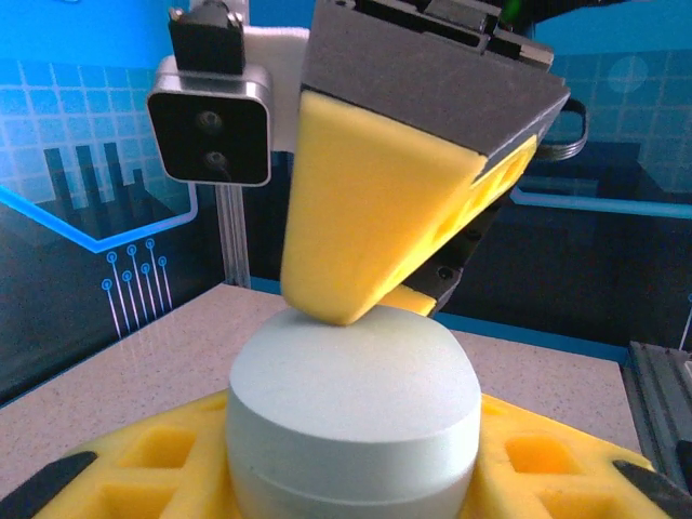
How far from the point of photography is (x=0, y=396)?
0.54 m

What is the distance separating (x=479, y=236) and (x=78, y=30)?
65.4 centimetres

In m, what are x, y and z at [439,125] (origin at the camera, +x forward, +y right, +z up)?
(0.070, 0.016, 0.022)

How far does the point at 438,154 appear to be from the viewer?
0.220 feet

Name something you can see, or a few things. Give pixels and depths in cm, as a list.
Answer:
- charging case [351, 411]: 5.7 cm

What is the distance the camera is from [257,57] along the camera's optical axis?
14.6 cm

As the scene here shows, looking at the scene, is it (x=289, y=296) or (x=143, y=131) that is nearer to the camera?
(x=289, y=296)

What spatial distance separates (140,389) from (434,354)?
1.876 feet

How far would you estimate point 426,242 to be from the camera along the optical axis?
0.08 m

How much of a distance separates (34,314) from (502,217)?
685mm

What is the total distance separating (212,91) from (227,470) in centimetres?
12.0

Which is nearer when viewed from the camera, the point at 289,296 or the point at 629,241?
the point at 289,296

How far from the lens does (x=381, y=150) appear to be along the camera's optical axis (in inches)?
2.70

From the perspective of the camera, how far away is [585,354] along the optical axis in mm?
627

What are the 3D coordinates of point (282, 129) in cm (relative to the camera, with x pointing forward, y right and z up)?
(15.7, -2.4, 4.8)

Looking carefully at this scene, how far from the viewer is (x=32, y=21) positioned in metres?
0.52

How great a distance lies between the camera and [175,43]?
136 millimetres

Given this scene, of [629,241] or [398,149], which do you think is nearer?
[398,149]
